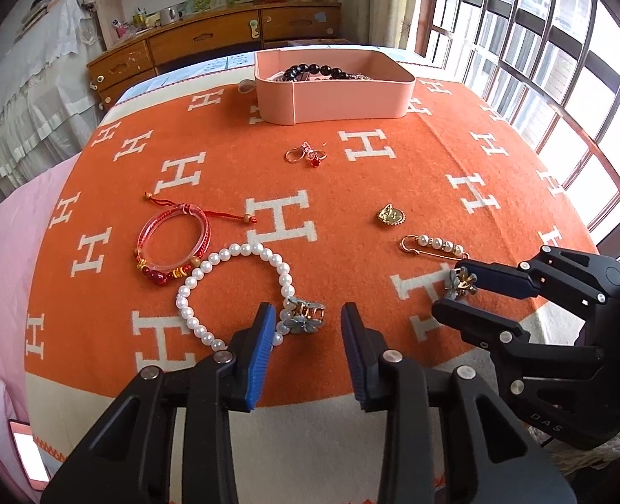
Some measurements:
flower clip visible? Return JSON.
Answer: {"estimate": true}
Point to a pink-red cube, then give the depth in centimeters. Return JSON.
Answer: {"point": null, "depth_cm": null}
